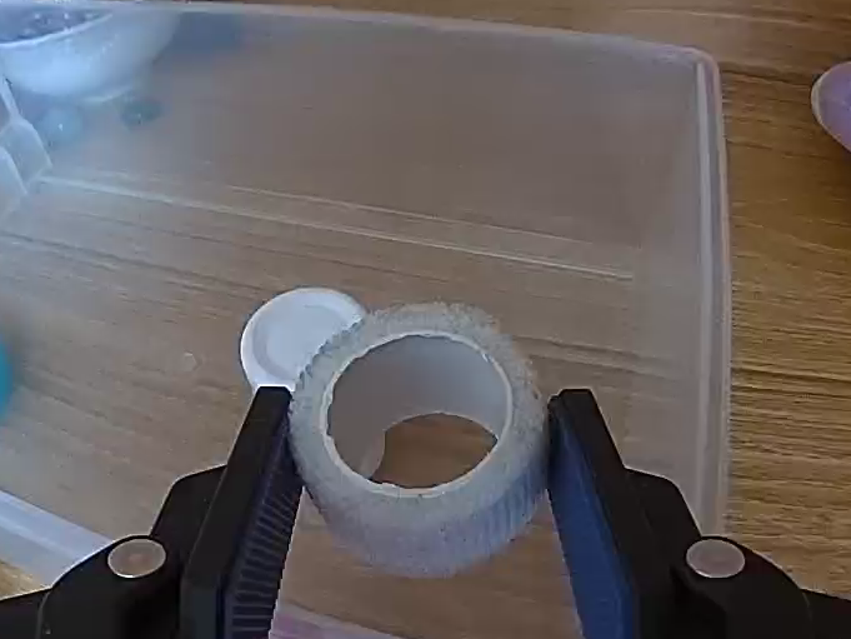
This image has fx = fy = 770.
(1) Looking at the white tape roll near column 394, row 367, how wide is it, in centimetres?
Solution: Approx. 3.7 cm
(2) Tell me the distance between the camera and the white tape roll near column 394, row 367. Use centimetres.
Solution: Approx. 12.4 cm
